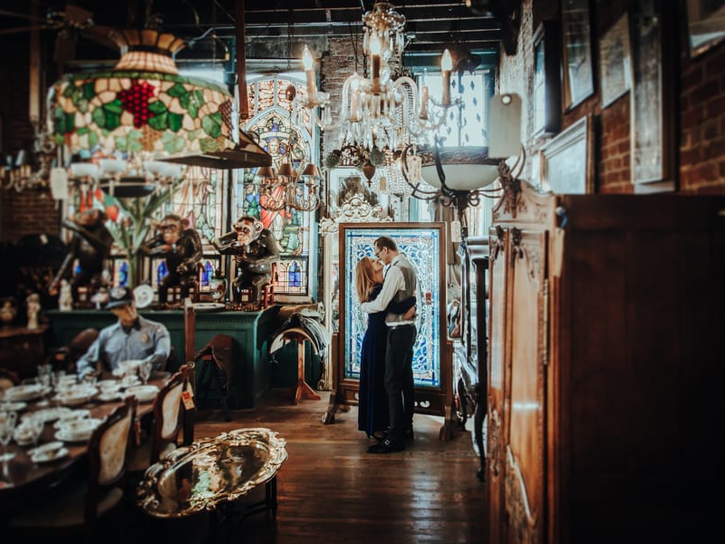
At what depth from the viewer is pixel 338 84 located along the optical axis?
280 inches

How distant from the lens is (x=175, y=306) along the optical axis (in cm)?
269

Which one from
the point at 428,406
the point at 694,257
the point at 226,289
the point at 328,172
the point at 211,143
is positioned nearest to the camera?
the point at 694,257

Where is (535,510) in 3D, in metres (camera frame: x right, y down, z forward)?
(0.62, 0.85, 1.86)

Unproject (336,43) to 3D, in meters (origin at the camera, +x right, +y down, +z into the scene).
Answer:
(-0.36, -3.15, 7.12)

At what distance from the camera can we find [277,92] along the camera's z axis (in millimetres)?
7134

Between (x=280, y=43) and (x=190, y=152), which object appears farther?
(x=280, y=43)

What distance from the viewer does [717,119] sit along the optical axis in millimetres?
1830

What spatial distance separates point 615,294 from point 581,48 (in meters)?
2.03

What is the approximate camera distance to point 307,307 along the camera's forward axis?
22.3 ft

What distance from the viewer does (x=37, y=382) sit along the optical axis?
7.09 ft

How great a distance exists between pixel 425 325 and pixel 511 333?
9.57 ft

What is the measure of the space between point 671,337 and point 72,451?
2.37 meters

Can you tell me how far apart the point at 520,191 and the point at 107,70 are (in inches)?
71.7

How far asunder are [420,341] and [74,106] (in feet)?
12.8

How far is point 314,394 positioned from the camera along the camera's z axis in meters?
6.34

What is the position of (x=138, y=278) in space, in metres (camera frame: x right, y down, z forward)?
(-1.07, 0.03, 2.44)

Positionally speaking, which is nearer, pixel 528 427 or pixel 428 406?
pixel 528 427

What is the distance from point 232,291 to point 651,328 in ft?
14.7

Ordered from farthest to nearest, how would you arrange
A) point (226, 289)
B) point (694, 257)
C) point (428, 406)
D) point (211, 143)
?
point (428, 406)
point (226, 289)
point (211, 143)
point (694, 257)

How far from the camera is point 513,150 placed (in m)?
2.62

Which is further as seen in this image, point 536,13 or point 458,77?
point 458,77

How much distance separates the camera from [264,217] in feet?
23.0
